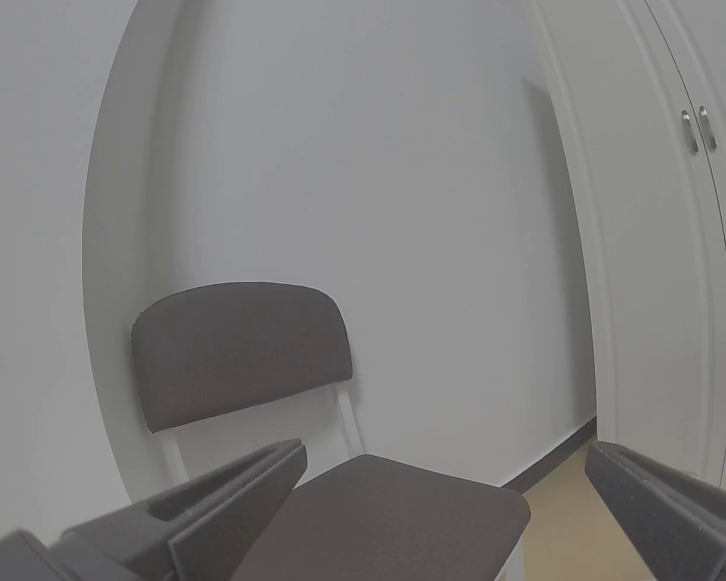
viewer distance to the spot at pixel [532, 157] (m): 1.00
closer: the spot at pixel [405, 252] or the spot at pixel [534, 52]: spot at pixel [405, 252]
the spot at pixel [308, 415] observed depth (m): 0.63
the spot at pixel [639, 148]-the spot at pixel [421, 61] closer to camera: spot at pixel [639, 148]
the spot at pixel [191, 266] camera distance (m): 0.59
